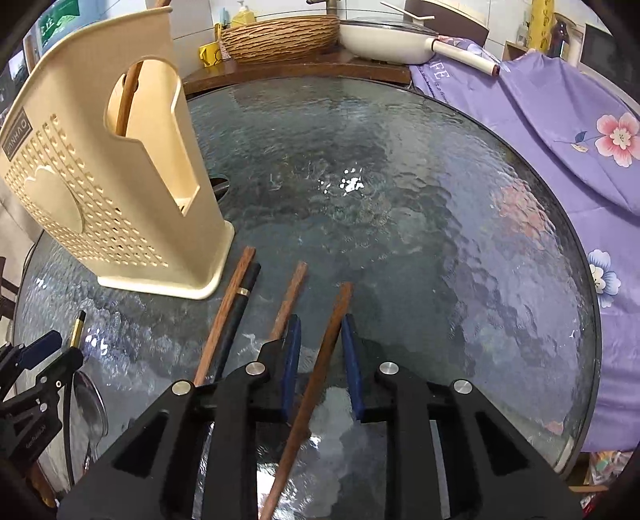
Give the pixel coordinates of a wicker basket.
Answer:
(279,36)

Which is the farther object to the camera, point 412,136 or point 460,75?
point 460,75

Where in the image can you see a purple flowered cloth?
[560,119]

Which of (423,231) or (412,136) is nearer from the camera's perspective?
(423,231)

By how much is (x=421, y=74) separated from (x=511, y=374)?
0.672 metres

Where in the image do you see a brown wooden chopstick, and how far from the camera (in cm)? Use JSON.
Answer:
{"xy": [324, 352], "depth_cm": 12.4}

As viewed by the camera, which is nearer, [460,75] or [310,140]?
[310,140]

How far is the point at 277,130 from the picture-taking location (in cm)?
26.6

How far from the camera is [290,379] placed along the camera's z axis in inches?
3.04

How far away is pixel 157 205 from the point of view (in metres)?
0.090

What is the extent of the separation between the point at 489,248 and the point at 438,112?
10.39 inches

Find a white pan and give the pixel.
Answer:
[383,40]

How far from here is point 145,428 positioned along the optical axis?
42mm

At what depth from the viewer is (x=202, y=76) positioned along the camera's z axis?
0.576 meters

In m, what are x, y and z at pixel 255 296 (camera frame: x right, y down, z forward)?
(-0.039, 0.023, 0.146)

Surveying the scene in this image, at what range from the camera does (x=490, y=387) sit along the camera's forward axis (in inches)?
4.09

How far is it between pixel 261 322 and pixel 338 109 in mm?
300

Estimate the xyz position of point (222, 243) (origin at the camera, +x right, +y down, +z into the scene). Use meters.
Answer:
(-0.066, -0.010, 0.160)

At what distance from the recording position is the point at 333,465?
9.0cm

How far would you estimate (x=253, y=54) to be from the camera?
50.9 centimetres

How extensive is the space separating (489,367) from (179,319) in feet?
0.643
